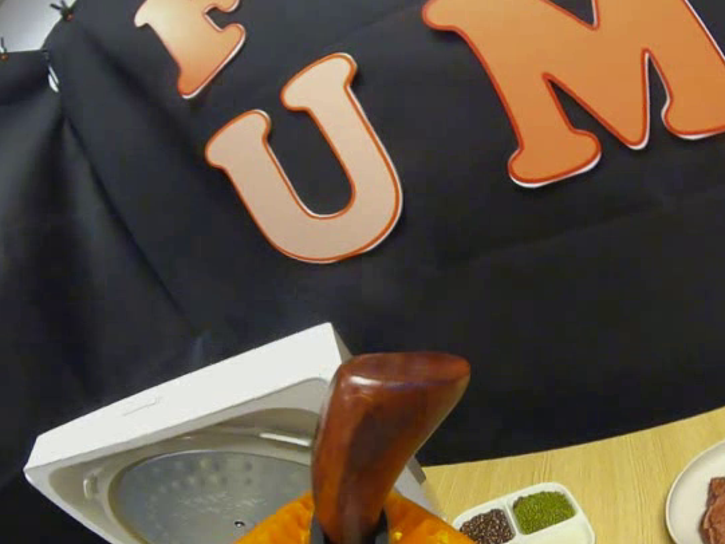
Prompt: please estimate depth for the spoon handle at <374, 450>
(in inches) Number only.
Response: 3.4

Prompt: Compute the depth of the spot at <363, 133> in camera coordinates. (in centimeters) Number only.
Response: 53.6

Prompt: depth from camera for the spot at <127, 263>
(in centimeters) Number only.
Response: 81.3

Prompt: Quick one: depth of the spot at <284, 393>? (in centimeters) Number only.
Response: 15.0

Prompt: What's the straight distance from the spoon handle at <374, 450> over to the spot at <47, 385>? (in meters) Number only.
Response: 0.862

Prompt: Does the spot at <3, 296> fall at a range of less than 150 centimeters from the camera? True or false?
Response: True

